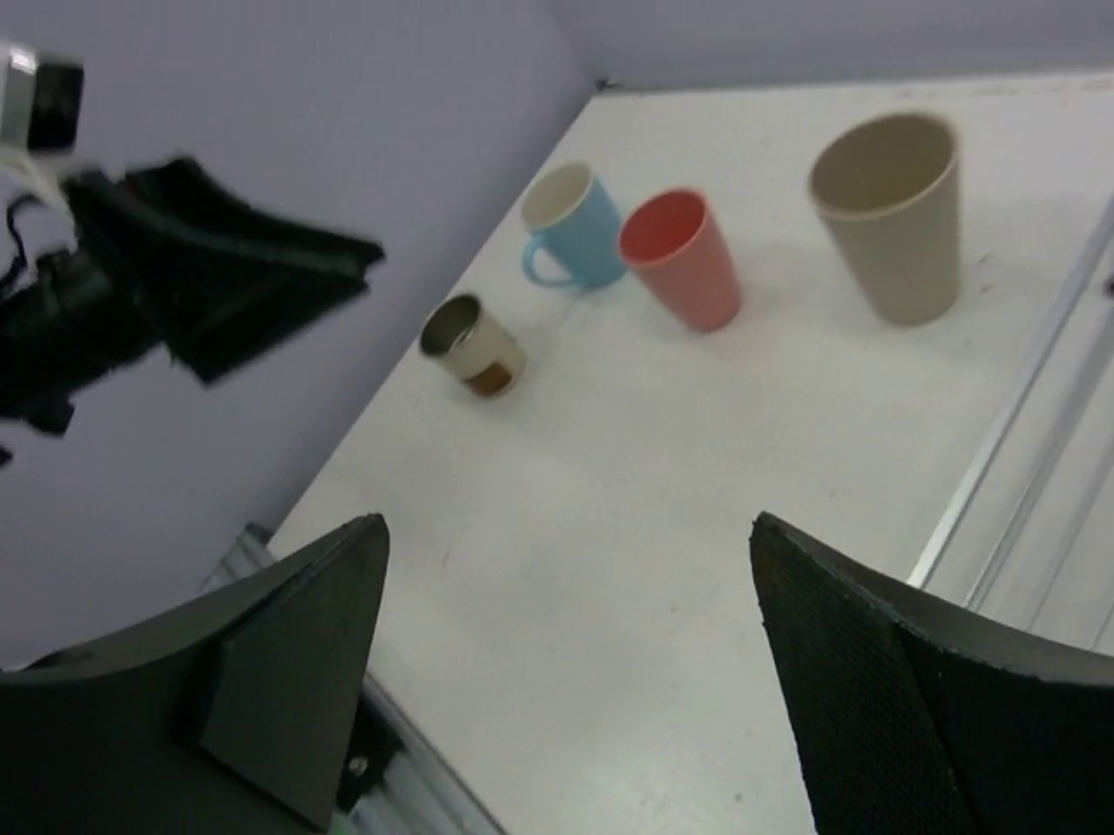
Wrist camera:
In the wrist camera's frame, what's the left/right, up/down and forward/back translation from the blue mug at <575, 227> to the small brown cup at <474, 345>? Report lengths in millimeters. 94 mm to the left; 105 mm down; 17 mm forward
So the gripper opens to 100 mm. Is the small brown cup narrow enough for it? Answer yes or no. Yes
